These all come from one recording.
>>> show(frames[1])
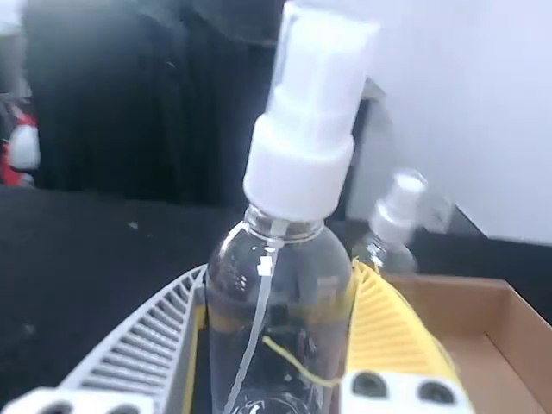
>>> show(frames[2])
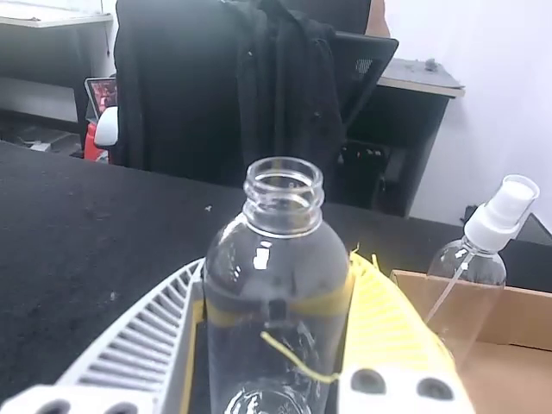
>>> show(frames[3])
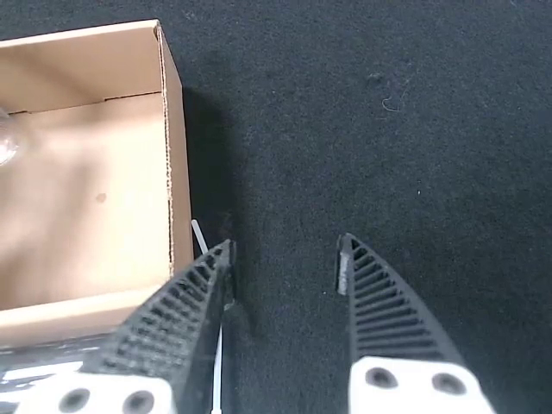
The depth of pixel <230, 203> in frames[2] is 46.3 cm.
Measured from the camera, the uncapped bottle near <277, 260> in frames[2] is 10.3 cm away.
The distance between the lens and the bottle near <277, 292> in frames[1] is 10.0 cm.
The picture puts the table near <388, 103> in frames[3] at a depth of 23.5 cm.
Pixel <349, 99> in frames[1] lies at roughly 7.8 cm from the camera.
